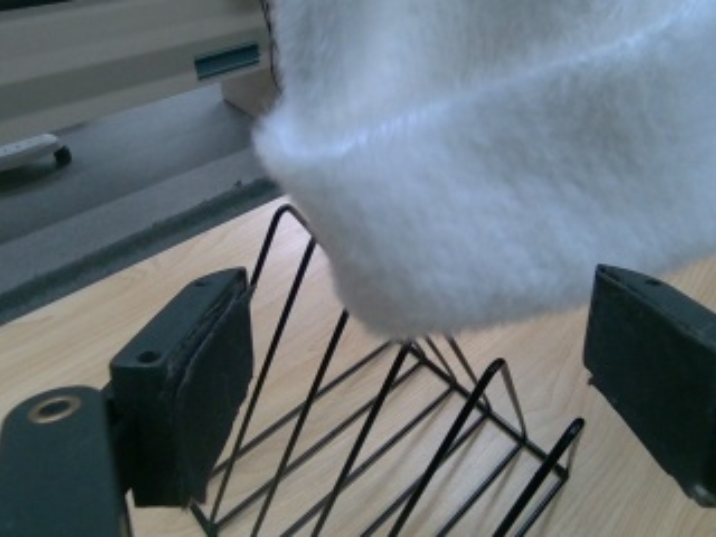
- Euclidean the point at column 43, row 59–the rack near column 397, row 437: 125 centimetres
